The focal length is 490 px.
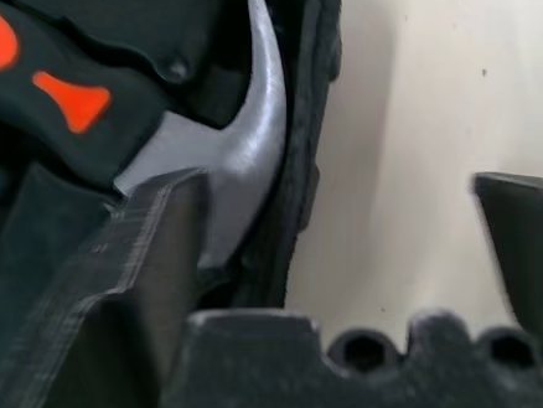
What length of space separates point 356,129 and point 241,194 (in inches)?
1.62

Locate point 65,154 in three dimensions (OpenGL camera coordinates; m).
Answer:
(-0.053, 0.013, -0.130)

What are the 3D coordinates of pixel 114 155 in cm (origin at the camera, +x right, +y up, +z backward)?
(-3.8, 1.2, -12.2)

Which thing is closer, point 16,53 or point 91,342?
point 91,342

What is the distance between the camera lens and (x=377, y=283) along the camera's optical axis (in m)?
0.123

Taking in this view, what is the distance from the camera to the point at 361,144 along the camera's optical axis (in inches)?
5.29

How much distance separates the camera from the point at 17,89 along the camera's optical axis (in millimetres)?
132

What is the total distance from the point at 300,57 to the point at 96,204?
0.069 metres

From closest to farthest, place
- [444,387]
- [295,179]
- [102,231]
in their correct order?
[444,387] < [102,231] < [295,179]

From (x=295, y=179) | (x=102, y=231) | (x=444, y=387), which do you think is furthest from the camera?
(x=295, y=179)

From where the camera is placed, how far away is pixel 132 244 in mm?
70

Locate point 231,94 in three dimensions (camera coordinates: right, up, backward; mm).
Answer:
(-11, 31, -139)

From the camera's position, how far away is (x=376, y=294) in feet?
0.403

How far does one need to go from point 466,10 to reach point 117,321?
0.413ft

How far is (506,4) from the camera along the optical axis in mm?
132

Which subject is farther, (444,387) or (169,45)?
(169,45)

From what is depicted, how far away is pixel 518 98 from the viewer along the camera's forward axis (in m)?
0.126

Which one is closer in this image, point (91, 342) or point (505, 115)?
point (91, 342)

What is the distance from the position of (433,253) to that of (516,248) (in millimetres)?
35

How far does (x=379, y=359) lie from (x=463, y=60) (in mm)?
103

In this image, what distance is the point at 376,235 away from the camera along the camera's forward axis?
0.415 ft

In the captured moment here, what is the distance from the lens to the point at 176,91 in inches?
5.21

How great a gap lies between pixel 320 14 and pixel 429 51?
0.036 metres
